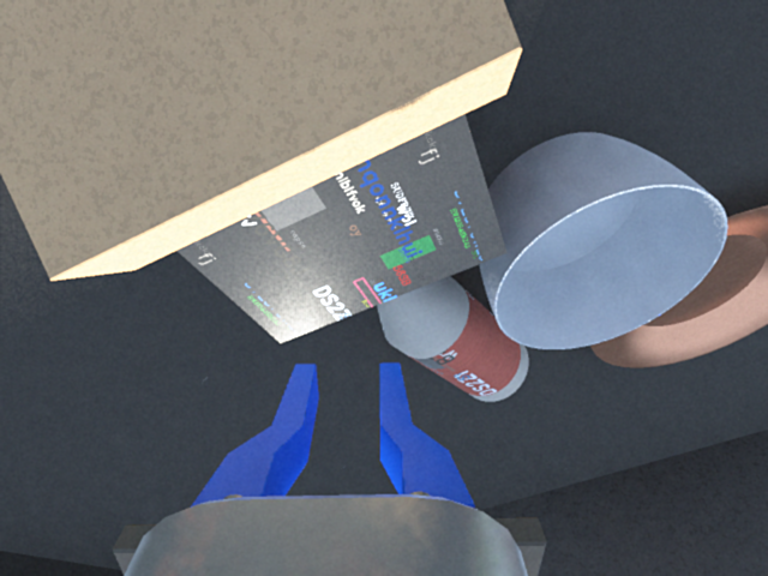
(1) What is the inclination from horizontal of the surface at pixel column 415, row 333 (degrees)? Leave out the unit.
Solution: 30
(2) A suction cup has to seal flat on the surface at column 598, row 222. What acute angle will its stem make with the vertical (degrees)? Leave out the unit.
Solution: 0
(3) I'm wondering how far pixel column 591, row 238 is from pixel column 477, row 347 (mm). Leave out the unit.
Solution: 117
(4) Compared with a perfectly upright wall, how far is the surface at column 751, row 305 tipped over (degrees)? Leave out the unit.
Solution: 65
